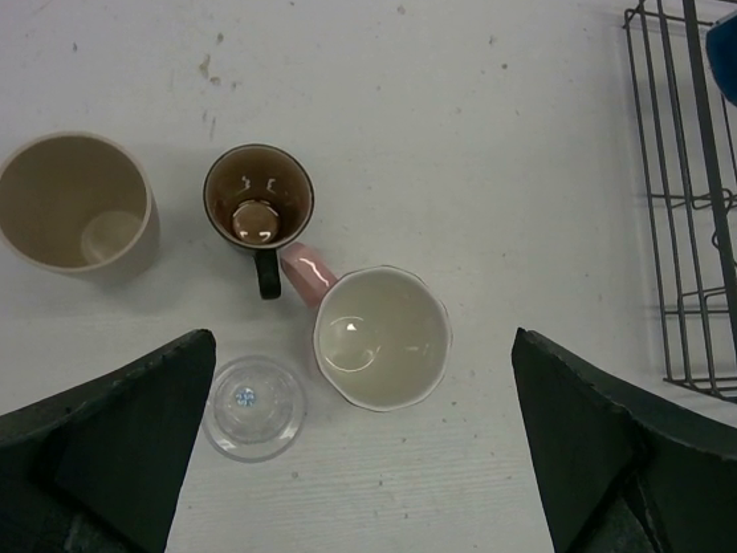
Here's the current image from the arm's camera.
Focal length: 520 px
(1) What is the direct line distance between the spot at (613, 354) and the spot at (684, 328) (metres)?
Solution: approx 0.081 metres
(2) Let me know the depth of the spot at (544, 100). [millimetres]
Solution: 486 millimetres or so.
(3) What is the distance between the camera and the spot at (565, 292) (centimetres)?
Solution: The depth is 45.6 centimetres.
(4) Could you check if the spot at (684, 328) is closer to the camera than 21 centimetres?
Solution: no
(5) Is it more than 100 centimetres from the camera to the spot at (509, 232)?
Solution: no
